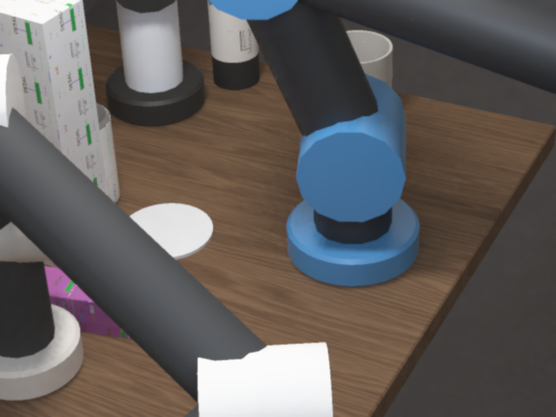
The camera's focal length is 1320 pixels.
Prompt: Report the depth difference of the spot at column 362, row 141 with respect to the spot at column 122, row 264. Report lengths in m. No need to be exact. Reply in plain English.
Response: In this image, the spot at column 362, row 141 is behind the spot at column 122, row 264 by roughly 0.3 m.

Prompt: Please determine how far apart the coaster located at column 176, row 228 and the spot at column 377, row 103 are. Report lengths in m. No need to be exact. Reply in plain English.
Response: The coaster located at column 176, row 228 and the spot at column 377, row 103 sit about 0.3 m from each other.

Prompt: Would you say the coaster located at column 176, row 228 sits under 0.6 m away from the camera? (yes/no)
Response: No.

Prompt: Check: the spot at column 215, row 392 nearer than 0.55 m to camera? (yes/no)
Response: No.

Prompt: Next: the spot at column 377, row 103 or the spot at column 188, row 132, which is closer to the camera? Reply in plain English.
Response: Comparing how far the spot at column 377, row 103 and the spot at column 188, row 132 are from the camera, the nearer is the spot at column 377, row 103.

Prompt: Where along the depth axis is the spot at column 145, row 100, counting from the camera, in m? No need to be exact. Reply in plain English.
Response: The z-distance from the camera to the spot at column 145, row 100 is 1.6 m.

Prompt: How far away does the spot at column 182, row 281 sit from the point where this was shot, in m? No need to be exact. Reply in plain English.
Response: The spot at column 182, row 281 has a depth from the camera of 0.9 m.

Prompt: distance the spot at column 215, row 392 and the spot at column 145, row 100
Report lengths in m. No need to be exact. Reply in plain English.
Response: The vector from the spot at column 215, row 392 to the spot at column 145, row 100 has a length of 0.7 m.

